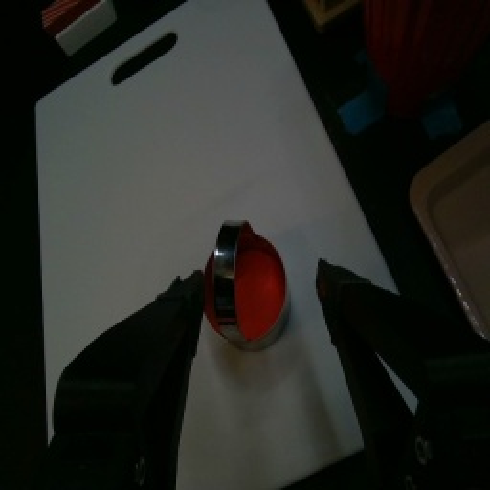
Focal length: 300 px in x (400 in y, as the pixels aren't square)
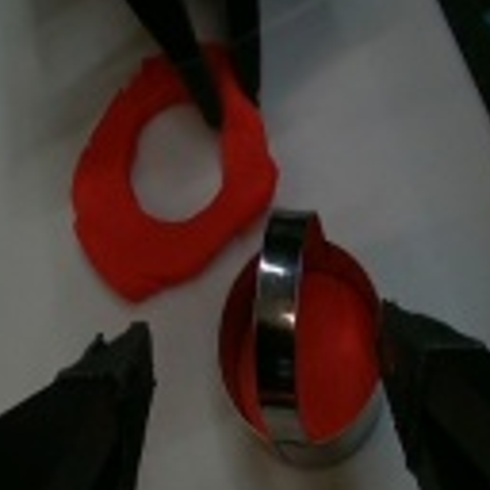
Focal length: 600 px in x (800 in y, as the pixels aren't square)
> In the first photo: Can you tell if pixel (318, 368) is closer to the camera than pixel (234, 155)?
Yes.
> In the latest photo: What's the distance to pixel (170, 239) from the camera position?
Around 25.0 cm.
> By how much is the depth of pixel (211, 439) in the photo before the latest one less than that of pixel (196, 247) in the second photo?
5.2 cm.
